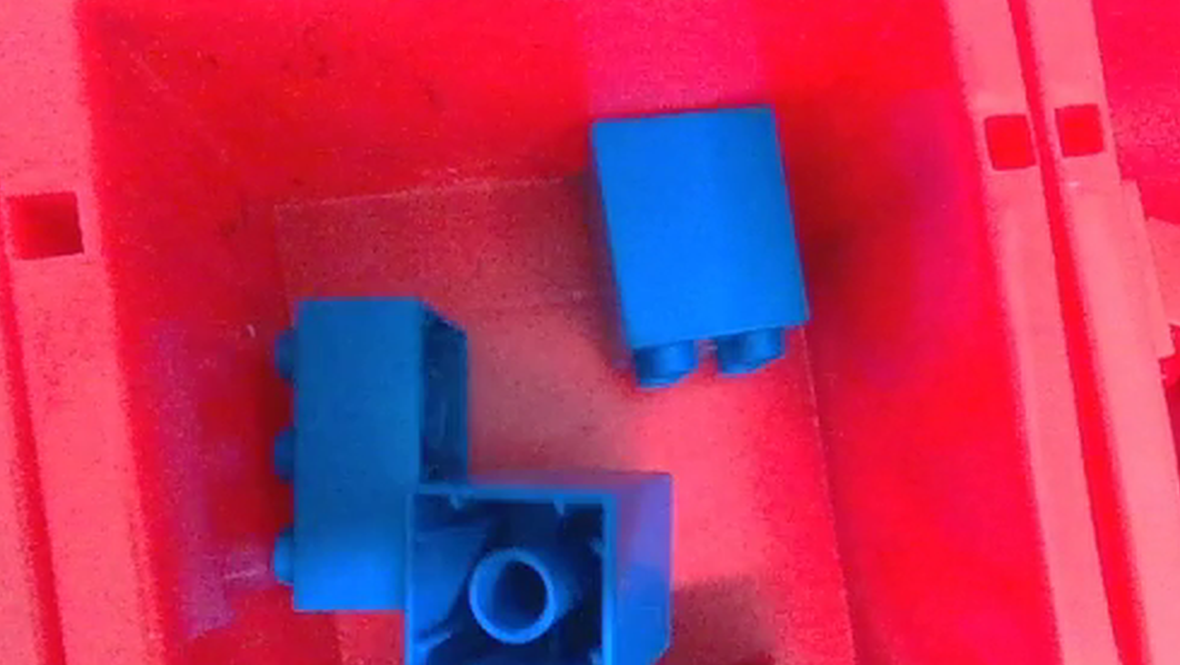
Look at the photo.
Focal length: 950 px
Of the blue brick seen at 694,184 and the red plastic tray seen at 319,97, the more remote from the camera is the blue brick.
